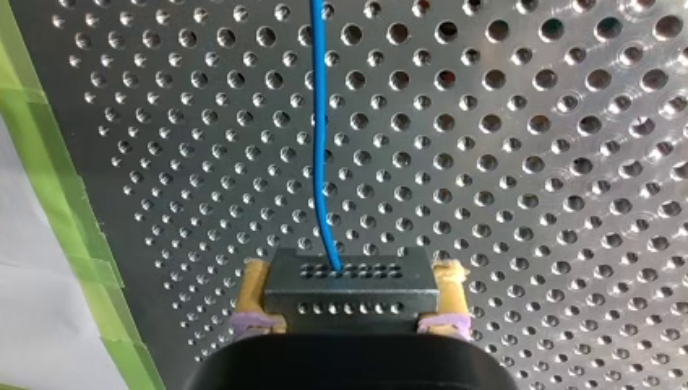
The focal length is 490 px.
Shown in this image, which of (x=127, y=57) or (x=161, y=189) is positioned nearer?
(x=127, y=57)

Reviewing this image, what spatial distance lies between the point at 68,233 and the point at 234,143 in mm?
163

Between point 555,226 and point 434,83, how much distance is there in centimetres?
9.4

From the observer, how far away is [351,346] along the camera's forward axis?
8.6cm

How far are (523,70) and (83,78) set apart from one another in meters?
0.220

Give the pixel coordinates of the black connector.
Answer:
(357, 294)

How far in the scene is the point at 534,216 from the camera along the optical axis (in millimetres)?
240

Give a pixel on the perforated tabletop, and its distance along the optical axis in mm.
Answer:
(528, 163), 227 mm

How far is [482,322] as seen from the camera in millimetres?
290

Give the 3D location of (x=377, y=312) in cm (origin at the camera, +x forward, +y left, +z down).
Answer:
(11.6, -0.7, 2.5)

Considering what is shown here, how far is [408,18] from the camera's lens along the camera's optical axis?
0.201 meters

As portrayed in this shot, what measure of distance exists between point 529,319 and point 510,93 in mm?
137

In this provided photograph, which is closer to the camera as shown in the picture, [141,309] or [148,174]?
[148,174]

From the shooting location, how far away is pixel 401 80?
0.221 m

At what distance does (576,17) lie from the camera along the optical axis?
18.6 centimetres

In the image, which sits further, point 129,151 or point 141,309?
point 141,309

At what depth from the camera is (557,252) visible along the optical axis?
248 mm

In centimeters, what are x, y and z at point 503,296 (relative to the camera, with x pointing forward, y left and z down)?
(27.5, -8.9, 4.9)

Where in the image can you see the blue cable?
(320,147)

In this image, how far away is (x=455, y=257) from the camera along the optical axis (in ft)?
0.877
